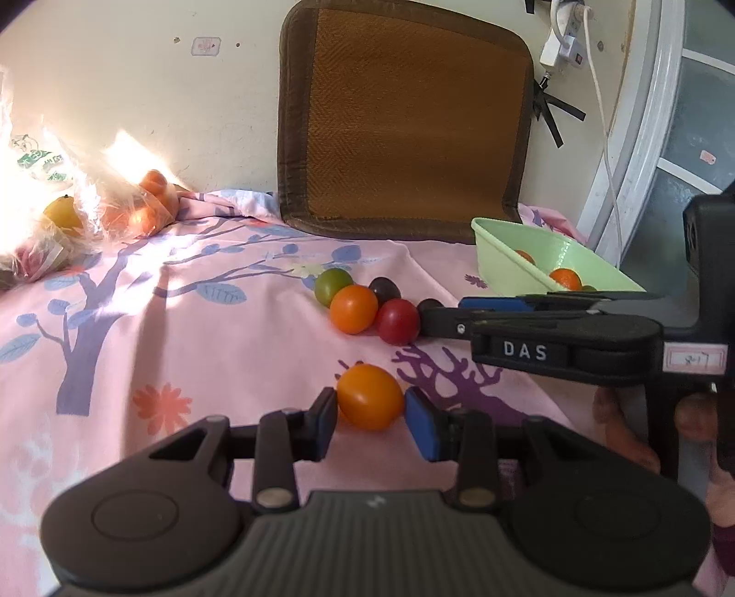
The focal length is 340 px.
Q: How wide must the gripper open to fit around the orange tomato in inches? Tell me briefly.
A: Roughly 1.2 in.
Q: Estimate the camera's range to the brown woven mat. I need it in inches. Tell me briefly.
A: 15.7 in.
Q: The orange tomato and the green fruit: which of them is farther from the lens? Tell me briefly.
A: I'd go with the green fruit.
